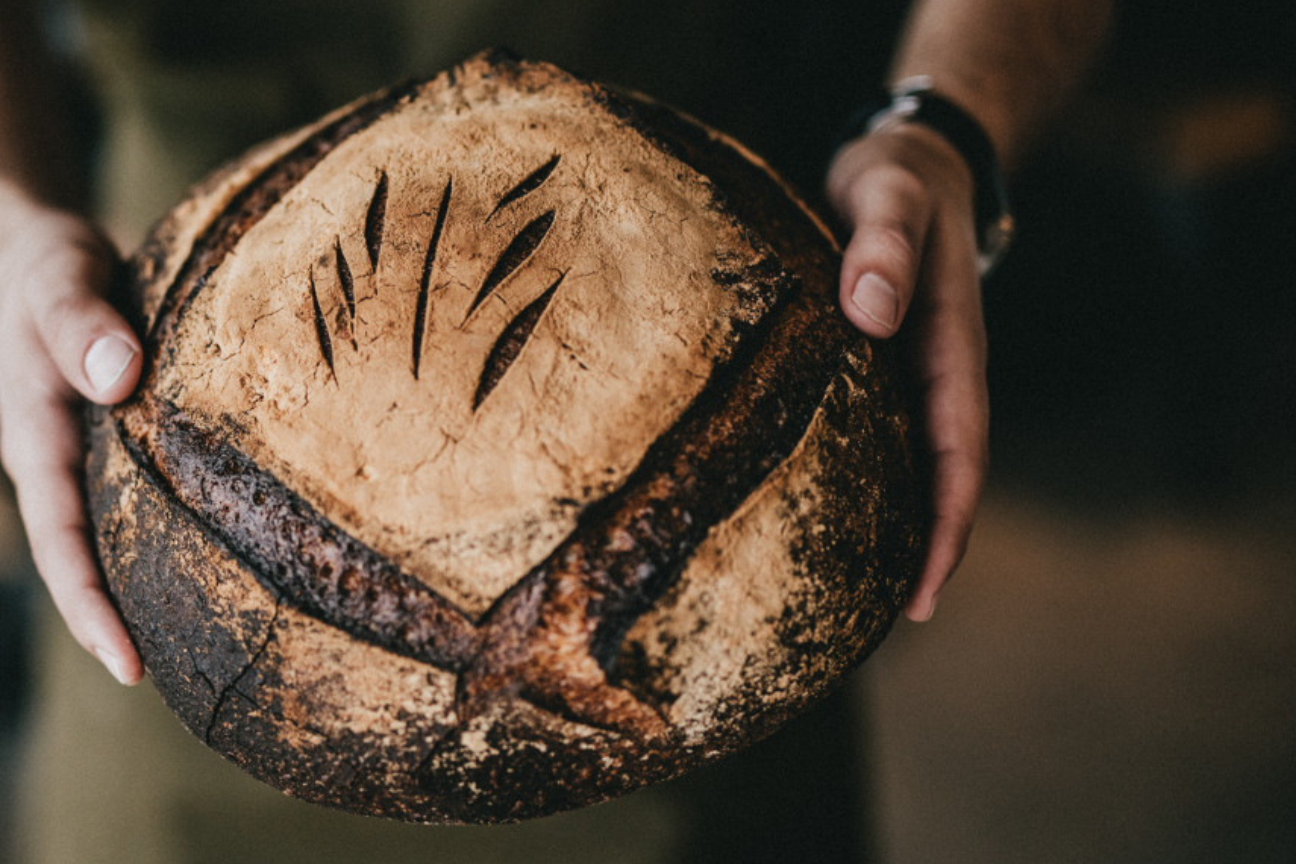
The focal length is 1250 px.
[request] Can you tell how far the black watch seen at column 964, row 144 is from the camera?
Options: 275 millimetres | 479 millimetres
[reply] 479 millimetres
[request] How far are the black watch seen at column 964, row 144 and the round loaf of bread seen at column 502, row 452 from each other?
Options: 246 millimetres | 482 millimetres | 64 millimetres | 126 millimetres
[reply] 246 millimetres
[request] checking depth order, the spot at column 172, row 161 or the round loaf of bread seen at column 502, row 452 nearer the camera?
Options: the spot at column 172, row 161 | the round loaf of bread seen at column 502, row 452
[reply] the round loaf of bread seen at column 502, row 452
